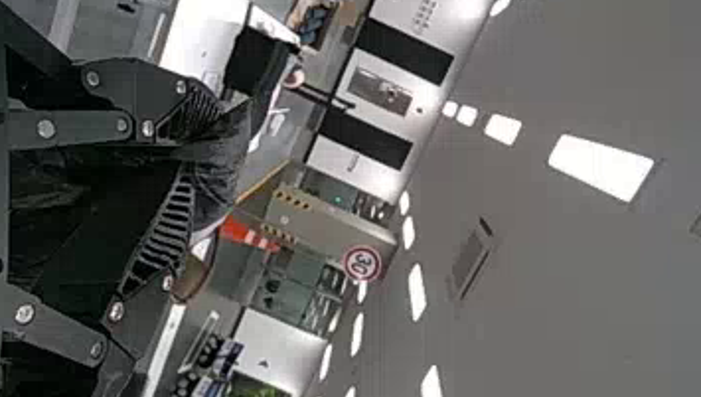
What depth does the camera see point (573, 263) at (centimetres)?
About 259.7 centimetres.

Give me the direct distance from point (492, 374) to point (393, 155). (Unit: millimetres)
About 6973 millimetres.

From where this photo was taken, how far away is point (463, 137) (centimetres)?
About 651.9 centimetres.

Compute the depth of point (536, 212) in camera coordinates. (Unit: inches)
About 130.6 inches.

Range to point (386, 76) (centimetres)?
About 915.7 centimetres.

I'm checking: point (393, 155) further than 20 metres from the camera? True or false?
False.

